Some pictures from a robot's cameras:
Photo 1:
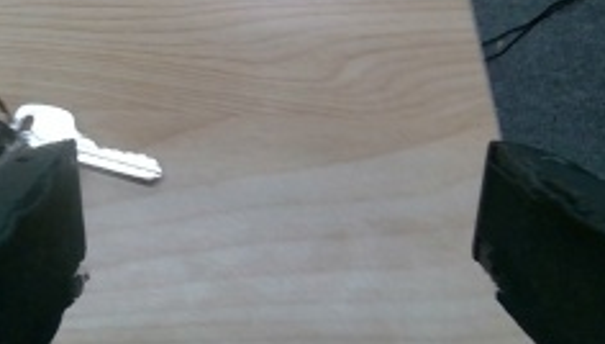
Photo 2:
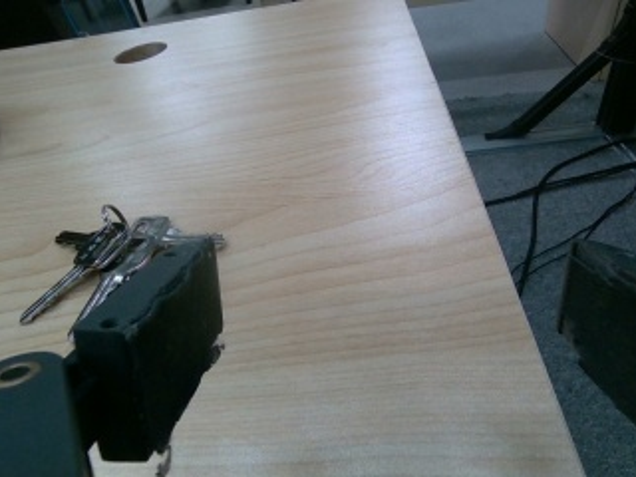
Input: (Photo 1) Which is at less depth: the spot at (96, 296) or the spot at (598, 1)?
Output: spot at (96, 296)
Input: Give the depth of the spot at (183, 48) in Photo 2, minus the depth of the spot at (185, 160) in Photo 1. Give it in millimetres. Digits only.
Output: 226
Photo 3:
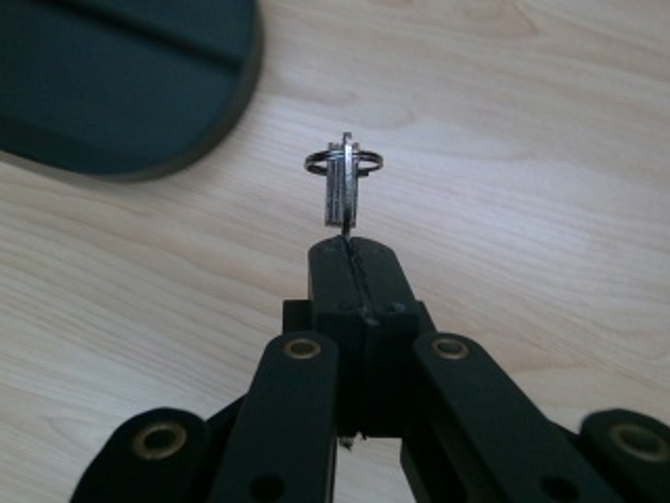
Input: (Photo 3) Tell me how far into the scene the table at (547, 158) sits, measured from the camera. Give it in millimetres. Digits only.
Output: 240
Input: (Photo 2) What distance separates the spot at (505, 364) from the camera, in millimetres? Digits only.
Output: 124
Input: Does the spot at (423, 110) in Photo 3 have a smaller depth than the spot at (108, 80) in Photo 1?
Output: no
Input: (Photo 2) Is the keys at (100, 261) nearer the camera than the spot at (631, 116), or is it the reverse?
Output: keys at (100, 261)
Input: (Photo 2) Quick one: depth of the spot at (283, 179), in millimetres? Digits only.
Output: 217
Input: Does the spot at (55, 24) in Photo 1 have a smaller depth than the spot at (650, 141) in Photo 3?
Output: yes
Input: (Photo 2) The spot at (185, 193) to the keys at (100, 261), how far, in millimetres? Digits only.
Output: 54
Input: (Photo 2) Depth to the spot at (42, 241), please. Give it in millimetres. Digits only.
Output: 218
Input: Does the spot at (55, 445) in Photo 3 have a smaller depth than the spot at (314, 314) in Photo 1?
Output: no
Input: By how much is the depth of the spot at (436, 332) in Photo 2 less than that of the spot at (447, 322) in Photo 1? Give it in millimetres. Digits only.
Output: 24
